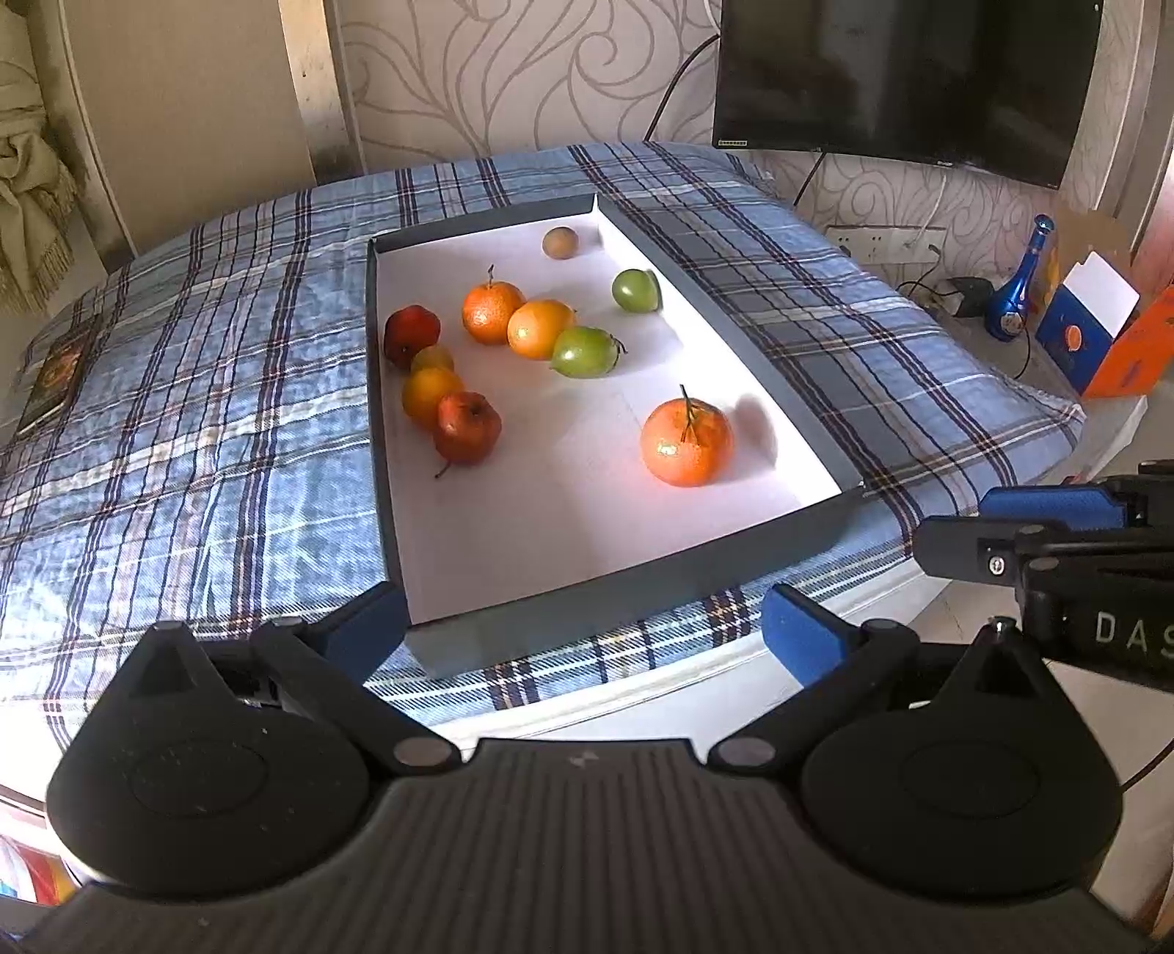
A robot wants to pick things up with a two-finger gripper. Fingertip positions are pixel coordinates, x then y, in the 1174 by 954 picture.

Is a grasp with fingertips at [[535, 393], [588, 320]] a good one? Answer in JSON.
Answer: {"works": true}

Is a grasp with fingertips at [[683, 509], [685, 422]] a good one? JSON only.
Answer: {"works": true}

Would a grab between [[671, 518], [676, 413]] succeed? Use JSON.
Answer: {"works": true}

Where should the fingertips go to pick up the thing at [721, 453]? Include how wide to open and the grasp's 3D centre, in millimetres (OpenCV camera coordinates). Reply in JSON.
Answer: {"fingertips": [[611, 462], [753, 484]], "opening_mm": 62, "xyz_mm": [42, 5, 235]}

